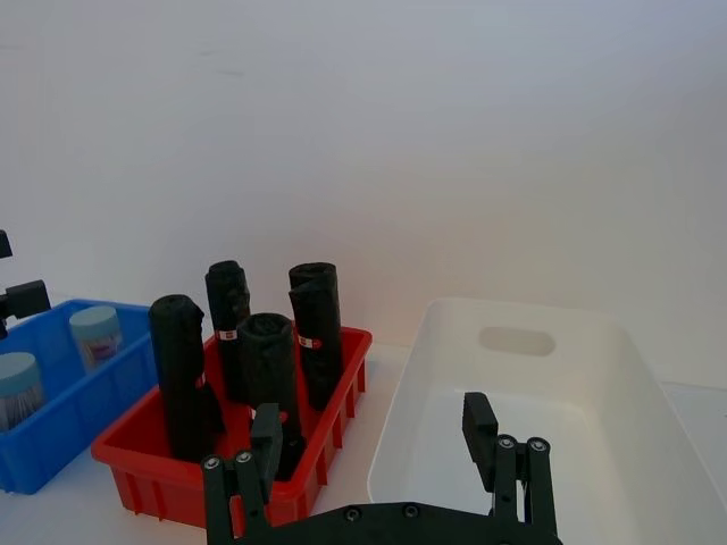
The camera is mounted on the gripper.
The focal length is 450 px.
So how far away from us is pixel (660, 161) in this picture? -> 45 centimetres
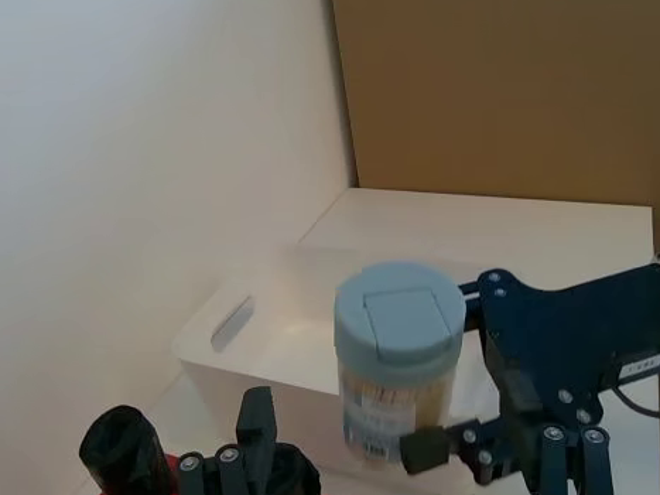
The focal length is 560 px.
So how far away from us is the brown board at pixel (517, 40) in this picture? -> 77 centimetres
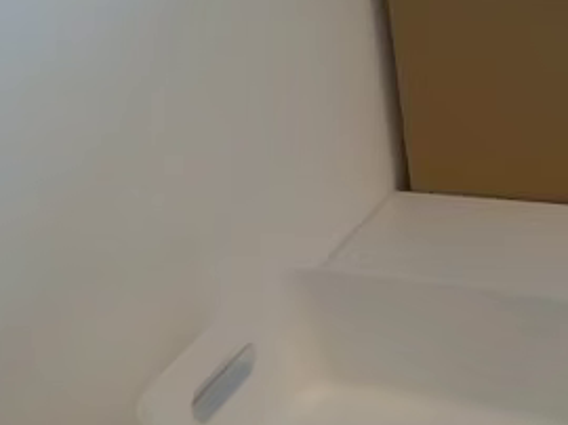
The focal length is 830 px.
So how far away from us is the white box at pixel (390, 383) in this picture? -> 65 centimetres
